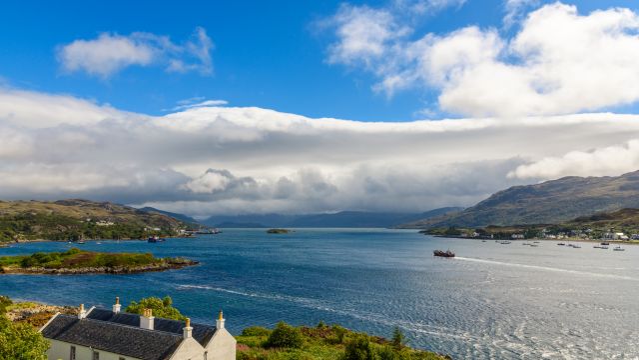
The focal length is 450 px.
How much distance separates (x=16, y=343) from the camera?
1474 inches

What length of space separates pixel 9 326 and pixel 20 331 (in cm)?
528

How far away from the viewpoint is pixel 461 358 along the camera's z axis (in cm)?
6475

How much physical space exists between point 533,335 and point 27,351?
248 ft

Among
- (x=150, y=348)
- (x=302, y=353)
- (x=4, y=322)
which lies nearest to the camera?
(x=150, y=348)

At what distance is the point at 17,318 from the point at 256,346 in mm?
46063

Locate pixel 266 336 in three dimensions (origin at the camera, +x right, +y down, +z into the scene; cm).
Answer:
(-803, 2349, 6706)

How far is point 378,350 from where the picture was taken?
1940 inches

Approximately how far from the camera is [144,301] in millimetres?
64312

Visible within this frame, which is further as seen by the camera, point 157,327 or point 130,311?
point 130,311

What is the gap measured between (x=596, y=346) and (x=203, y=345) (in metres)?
64.5

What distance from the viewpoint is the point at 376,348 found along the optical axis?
50438mm

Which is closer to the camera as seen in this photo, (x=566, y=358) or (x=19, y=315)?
(x=566, y=358)

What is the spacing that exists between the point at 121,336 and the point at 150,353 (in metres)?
5.17

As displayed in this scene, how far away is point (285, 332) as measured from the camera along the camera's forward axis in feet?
200

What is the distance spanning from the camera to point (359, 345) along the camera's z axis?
154ft

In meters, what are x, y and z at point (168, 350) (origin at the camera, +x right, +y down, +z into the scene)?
(-13.15, 14.80, 38.78)

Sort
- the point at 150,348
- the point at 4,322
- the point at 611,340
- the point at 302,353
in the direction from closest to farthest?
the point at 150,348, the point at 4,322, the point at 302,353, the point at 611,340

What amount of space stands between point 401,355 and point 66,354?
116ft

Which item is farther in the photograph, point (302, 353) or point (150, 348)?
point (302, 353)

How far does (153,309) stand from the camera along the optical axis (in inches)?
2489

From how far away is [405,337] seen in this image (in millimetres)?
76438

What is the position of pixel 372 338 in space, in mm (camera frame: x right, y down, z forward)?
(8569, 25388, 71562)
